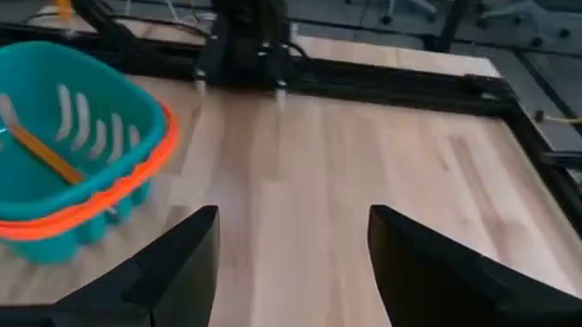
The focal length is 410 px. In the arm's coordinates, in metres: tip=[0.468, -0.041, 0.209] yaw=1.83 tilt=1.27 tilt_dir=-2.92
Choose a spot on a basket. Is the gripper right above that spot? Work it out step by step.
Basket: at (38, 177)
Spot straight below the gripper: below the picture
Gap right in the picture ≈ -0.201 m
Gap up in the picture ≈ 0.218 m
Picture right, in the arm's axes = (cos(yaw), sin(yaw)) = (cos(1.83), sin(1.83)) = (-0.256, 0.967)
Picture up, in the arm's axes = (-sin(yaw), cos(yaw)) = (-0.967, -0.256)
Move = gap right · picture right + gap up · picture up = -0.201 · (-0.256, 0.967) + 0.218 · (-0.967, -0.256) = (-0.159, -0.250) m
New position = tip + move = (0.468, -0.041) + (-0.159, -0.250) = (0.309, -0.291) m
Length of the move = √((-0.159)² + (-0.250)²) = 0.296 m
Lined up (within 0.02 m)? 0.296 ≥ 0.02, so no
